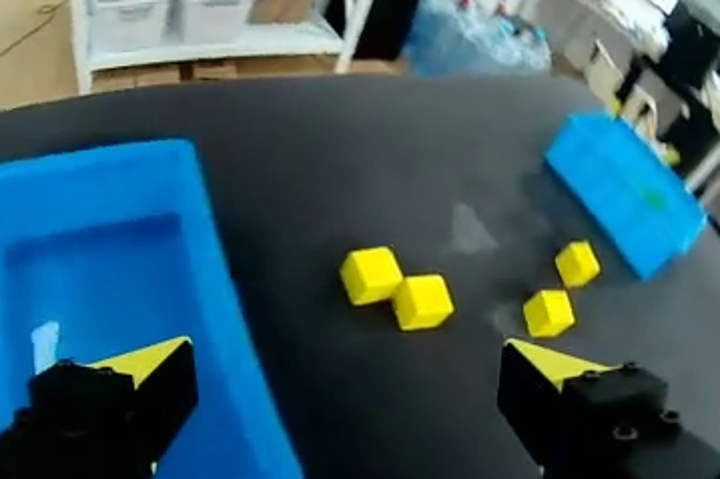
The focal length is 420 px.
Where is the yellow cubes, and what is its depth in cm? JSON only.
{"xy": [422, 299], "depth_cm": 30.0}
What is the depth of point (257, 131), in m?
0.41
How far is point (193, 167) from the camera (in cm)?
26.2
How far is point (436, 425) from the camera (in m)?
0.26
